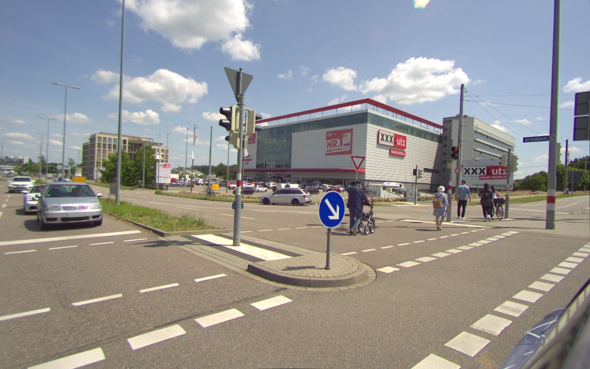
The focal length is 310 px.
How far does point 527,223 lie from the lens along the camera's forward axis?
1263 cm

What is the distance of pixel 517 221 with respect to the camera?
1345cm

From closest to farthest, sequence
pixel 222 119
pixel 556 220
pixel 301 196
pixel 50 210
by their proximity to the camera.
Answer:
pixel 222 119, pixel 50 210, pixel 556 220, pixel 301 196

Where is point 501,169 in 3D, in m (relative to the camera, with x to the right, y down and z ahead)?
(35.10, -1.83, 50.79)

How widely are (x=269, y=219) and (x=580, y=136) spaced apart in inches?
643

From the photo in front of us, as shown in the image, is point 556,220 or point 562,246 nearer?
point 562,246

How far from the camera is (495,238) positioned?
8.74 metres

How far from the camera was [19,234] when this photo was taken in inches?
325

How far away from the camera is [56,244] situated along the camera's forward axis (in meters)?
7.13

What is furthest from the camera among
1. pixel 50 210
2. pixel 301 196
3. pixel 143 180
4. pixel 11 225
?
pixel 143 180

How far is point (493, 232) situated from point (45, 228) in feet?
45.6

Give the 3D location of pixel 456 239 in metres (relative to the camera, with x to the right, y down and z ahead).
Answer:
(4.66, 1.57, 8.58)

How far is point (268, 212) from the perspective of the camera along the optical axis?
16.9 m

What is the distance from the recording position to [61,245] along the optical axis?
700 cm

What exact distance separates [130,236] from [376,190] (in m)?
41.7

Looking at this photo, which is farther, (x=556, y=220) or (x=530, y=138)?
(x=556, y=220)

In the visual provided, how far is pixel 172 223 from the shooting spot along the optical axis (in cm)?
958

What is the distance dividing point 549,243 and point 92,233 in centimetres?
1223

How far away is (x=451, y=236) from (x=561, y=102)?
686 cm

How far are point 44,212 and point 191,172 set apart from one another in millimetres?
43036

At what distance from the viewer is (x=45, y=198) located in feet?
30.7

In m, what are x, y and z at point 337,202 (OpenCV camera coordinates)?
(0.77, 0.35, 5.06)

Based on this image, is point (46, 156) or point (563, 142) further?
point (46, 156)
